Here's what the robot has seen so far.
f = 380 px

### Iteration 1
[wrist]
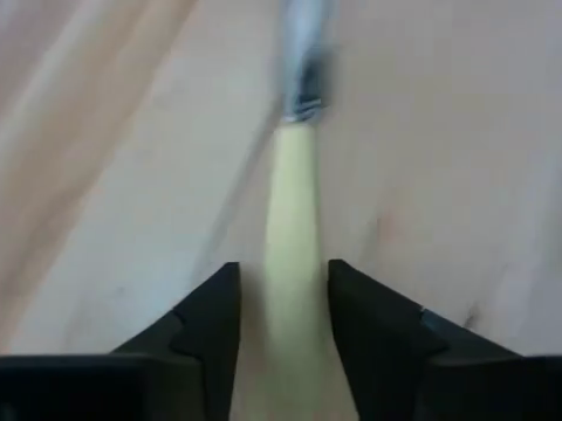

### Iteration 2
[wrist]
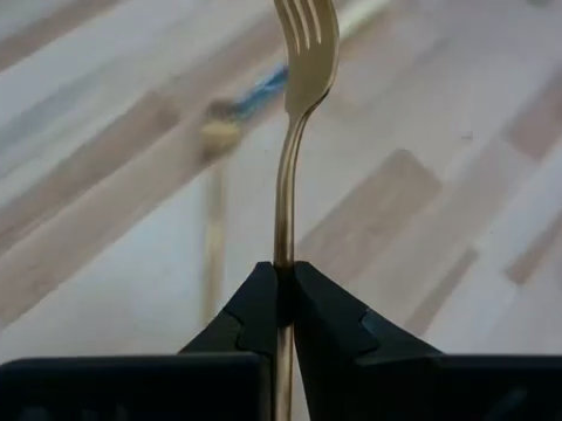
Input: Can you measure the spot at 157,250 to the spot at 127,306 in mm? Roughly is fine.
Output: 42mm

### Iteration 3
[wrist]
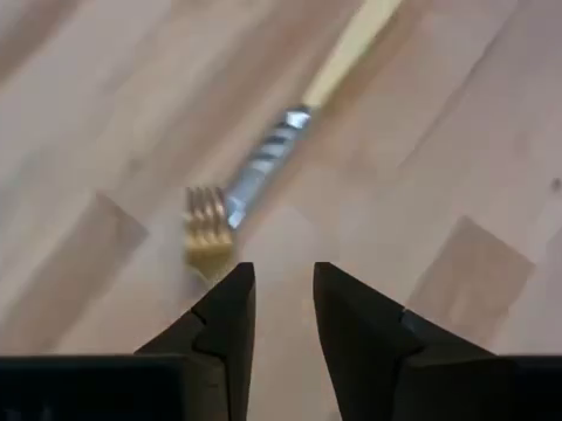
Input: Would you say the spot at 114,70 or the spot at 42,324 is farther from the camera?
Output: the spot at 114,70
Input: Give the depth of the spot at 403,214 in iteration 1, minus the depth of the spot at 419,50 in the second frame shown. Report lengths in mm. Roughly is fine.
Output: -264mm
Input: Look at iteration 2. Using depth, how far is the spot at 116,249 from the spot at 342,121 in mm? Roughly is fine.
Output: 205mm
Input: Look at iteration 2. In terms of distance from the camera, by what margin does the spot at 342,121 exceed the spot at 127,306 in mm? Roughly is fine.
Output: 79mm
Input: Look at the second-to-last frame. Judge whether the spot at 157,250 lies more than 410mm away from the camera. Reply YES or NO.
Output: NO
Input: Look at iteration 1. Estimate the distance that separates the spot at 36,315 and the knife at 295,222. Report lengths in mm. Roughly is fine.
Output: 73mm
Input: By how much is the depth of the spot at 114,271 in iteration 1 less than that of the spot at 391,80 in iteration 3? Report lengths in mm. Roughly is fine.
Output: 144mm
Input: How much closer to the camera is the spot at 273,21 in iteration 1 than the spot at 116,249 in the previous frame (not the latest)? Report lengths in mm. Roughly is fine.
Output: 142mm
